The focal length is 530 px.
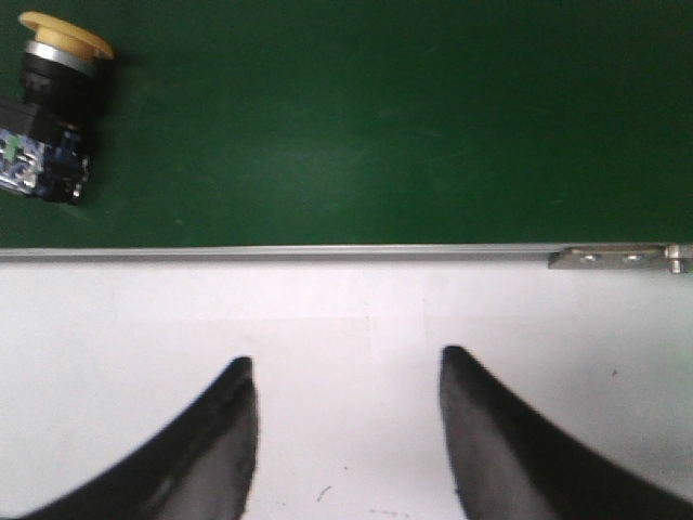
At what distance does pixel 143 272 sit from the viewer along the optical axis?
0.952 ft

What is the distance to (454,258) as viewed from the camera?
0.841 ft

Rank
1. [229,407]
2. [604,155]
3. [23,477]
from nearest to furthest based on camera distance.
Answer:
[229,407]
[604,155]
[23,477]

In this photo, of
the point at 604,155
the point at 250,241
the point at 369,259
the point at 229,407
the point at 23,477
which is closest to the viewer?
the point at 229,407

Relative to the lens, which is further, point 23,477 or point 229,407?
point 23,477

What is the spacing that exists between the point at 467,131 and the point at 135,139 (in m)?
0.153

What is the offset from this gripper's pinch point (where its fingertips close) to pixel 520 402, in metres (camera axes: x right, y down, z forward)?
(0.028, -0.006, -0.027)

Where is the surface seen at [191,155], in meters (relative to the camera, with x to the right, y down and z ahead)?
(-0.074, -0.043, 0.246)

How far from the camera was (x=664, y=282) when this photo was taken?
0.798ft

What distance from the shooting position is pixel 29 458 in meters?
0.289

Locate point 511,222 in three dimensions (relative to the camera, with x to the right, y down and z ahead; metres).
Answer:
(0.065, -0.011, 0.215)

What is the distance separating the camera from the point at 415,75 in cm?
23.0

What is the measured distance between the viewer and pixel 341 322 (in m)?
0.264

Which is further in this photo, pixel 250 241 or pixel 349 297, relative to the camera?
pixel 349 297

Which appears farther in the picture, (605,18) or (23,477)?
(23,477)

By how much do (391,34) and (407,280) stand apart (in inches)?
4.43

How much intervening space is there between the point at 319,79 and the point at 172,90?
7.1 cm

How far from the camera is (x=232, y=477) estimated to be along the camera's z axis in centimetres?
9.5

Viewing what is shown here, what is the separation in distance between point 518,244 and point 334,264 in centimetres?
9.3

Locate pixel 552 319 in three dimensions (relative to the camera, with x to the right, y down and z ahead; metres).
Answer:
(0.094, 0.033, 0.248)

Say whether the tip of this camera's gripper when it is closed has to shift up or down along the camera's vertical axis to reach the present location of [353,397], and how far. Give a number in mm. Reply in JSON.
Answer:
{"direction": "down", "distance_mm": 40}

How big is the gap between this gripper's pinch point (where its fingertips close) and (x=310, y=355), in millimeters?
151

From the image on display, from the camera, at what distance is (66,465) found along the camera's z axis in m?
0.285

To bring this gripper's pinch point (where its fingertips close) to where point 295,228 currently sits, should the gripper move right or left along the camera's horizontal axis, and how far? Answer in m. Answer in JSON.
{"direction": "left", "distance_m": 0.025}

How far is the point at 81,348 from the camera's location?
29.4cm

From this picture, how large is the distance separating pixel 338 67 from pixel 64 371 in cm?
21.9

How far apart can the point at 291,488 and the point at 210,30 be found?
0.220 meters
